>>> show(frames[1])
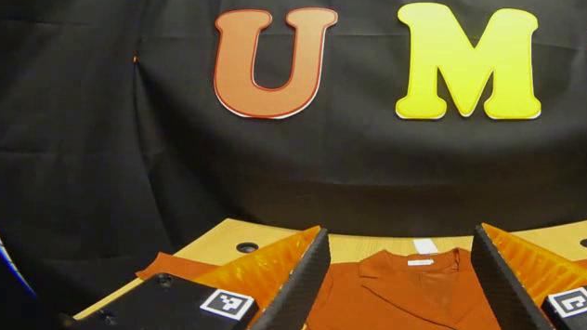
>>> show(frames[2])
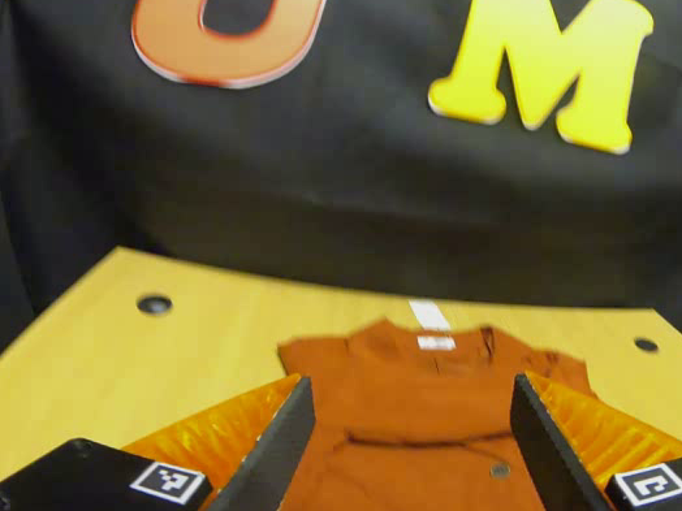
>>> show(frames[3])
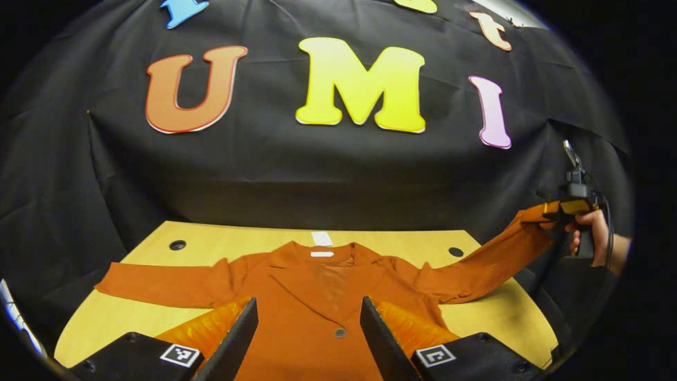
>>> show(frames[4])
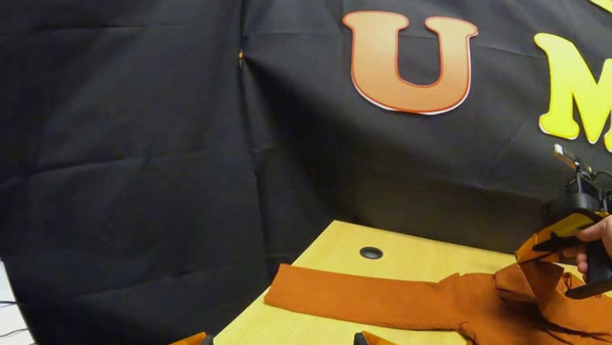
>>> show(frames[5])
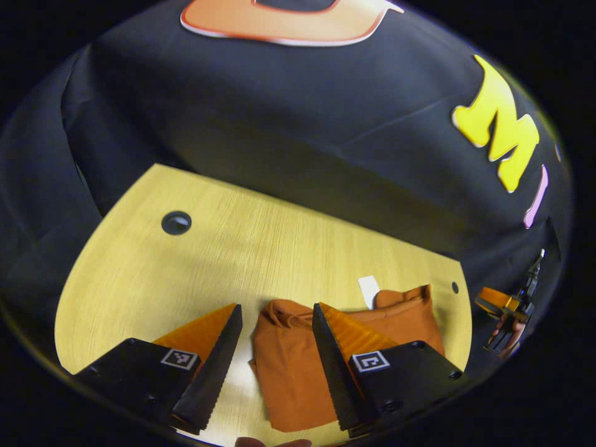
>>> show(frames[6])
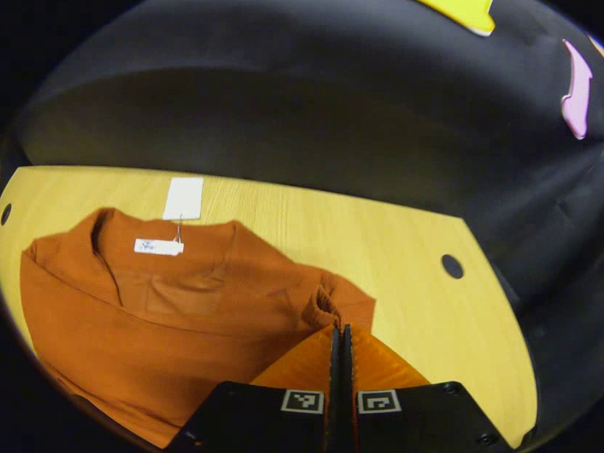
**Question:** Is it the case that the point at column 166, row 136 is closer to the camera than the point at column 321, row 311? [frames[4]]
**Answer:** No.

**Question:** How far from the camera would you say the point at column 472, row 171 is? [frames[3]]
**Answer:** 621 millimeters.

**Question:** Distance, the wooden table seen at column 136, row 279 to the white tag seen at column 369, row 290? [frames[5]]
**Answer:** 411 millimeters.

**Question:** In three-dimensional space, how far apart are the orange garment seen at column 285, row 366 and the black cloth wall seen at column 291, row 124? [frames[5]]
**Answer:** 403 millimeters.

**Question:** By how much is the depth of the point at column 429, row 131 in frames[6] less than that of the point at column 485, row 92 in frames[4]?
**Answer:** 295 millimeters.

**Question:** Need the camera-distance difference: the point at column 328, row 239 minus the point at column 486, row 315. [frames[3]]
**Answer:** 277 millimeters.

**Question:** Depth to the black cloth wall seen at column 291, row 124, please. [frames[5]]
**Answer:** 278 millimeters.

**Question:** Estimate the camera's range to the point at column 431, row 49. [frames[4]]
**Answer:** 580 millimeters.

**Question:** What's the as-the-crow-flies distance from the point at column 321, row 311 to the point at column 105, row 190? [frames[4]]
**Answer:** 486 millimeters.

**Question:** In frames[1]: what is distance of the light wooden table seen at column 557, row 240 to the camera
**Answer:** 507 millimeters.

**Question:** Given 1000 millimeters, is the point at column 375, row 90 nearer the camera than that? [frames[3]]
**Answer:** Yes.

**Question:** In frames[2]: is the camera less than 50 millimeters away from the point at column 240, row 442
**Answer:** No.

